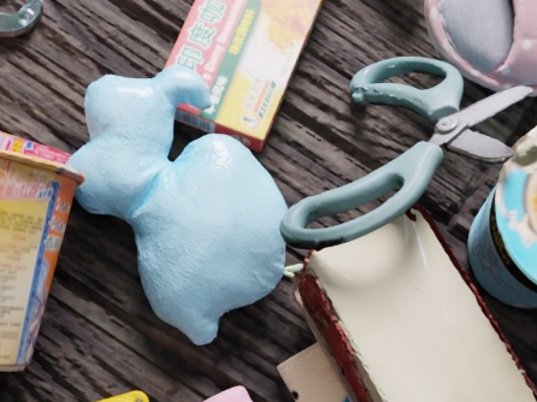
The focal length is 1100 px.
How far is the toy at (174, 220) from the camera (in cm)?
67.3
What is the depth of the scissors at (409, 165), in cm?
67.0
